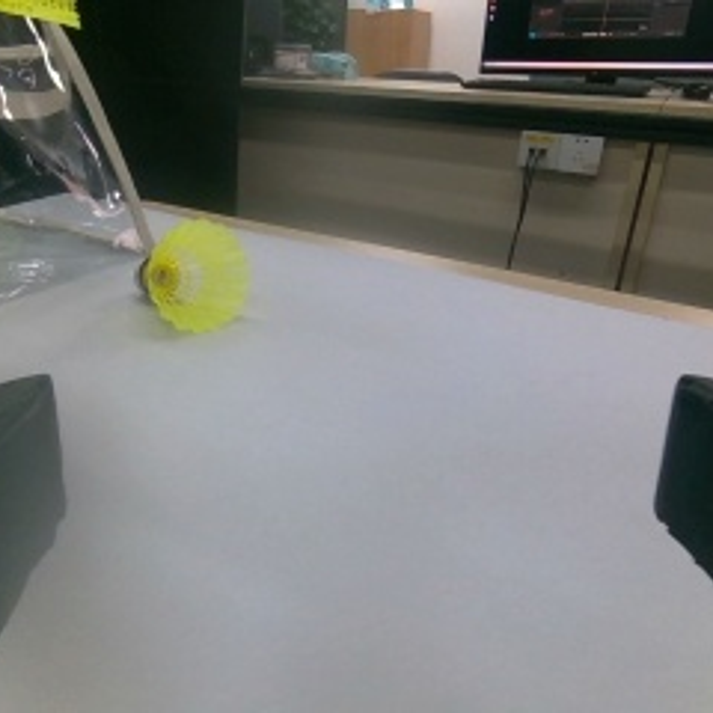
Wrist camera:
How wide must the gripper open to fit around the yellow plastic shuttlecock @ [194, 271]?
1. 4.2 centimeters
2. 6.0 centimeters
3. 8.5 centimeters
2. 6.0 centimeters
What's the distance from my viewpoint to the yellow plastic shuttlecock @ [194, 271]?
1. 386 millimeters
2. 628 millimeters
1. 386 millimeters
